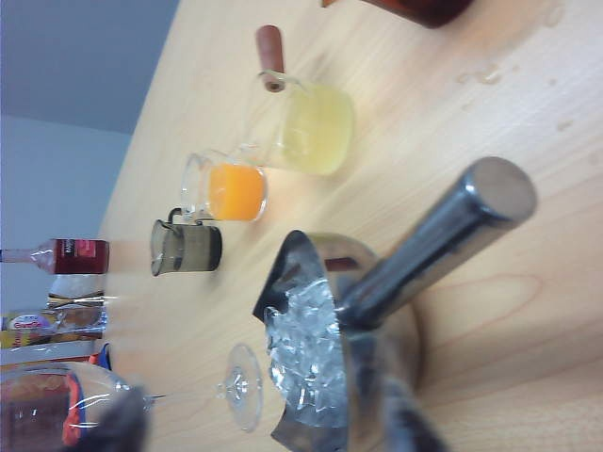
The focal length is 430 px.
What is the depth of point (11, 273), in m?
2.098
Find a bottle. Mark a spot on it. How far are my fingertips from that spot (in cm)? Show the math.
Where the fingertips would meet: at (266, 391), depth ≈ 9.6 cm
Bottle: at (59, 256), depth ≈ 106.6 cm
Ahead = object depth - fingertip depth = 106.6 - 9.6 = 97.0 cm
Right of the fingertips ≈ -60.2 cm
Down from the fingertips ≈ 4.2 cm
Distance = sqrt(ahead^2 + right^2 + down^2) = sqrt(97.0^2 + (-60.2)^2 + 4.2^2) = 114.2 cm
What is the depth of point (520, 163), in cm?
18.1
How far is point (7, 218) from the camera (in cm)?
219.4
